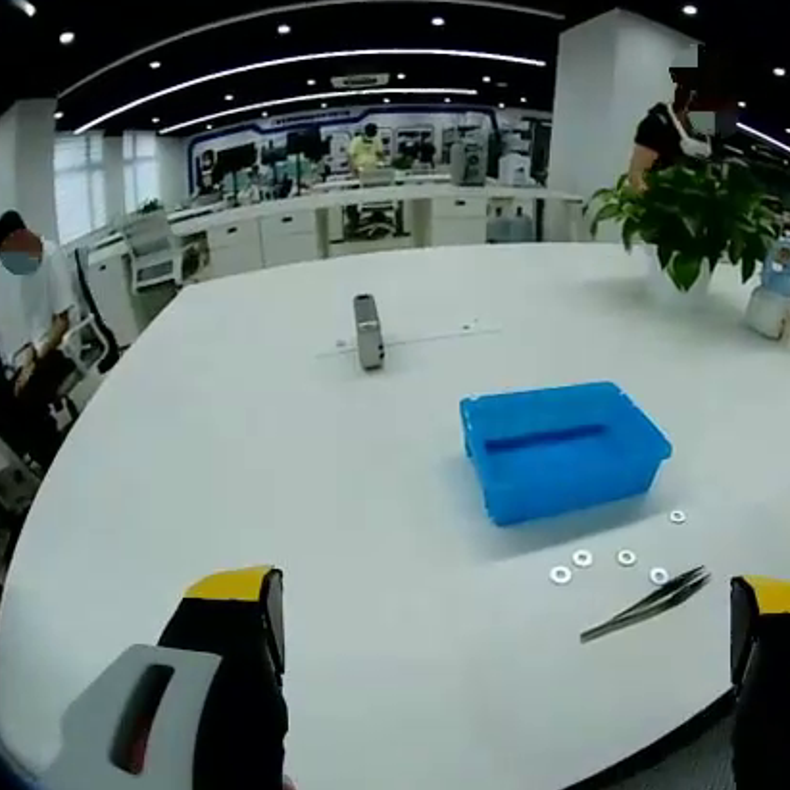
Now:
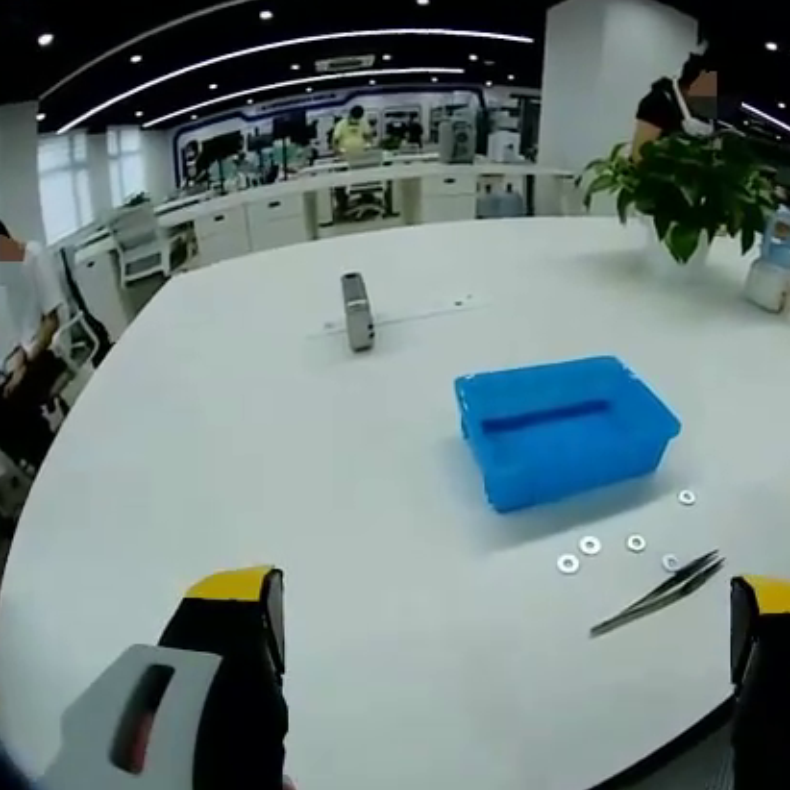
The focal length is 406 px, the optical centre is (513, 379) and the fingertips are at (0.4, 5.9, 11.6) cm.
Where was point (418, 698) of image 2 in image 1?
[413, 697]
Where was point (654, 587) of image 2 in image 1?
[642, 597]
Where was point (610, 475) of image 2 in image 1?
[604, 495]
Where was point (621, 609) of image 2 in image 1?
[610, 617]
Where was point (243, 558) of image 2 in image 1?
[244, 560]
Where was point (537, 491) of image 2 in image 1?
[534, 507]
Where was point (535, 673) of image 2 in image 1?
[526, 676]
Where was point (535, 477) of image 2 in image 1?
[532, 495]
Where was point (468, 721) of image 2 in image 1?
[460, 720]
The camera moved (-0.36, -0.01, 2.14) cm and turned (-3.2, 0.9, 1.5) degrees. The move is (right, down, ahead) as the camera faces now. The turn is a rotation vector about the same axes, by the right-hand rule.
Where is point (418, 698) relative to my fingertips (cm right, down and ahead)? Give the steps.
Match in image 1: (413, 697)
Lens distortion: noticeable, but triangulation still works here
Corrected for the turn = (413, 697) rotated by (3.2, -0.9, -1.5) degrees = (418, 665)
Disparity in y = 665 - 698 = -33 px
Pixels from centre = 665 - 379 = 286 px
Depth = (focal length * move down - pixels from centre * move ahead) / disparity = (406 * (-0.01) - 286 * 2.14) / (-33) = (-4.06 - 612.04) / (-33) = -616.1 / (-33) = 18.7 cm
Right of the camera ≈ -5.9 cm
Down from the camera ≈ 19.6 cm
From the fingertips = (right, down, depth) - fingertips = (-5.9, 19.6, 18.7) - (0.4, 5.9, 11.6) = (-6.3, 13.7, 7.1) cm
If I closed now, would that point be between the fingertips? no
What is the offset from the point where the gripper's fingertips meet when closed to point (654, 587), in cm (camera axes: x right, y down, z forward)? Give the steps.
Match in image 1: (642, 597)
Lens distortion: too large to triangulate
Depth by eye ≈ 25.1 cm
Right of the camera ≈ 10.0 cm
Down from the camera ≈ 14.8 cm
From the fingertips = (right, down, depth) - fingertips = (10.0, 14.8, 25.1) - (0.4, 5.9, 11.6) = (9.6, 8.9, 13.5) cm
If I closed now, would that point be between the fingertips? no
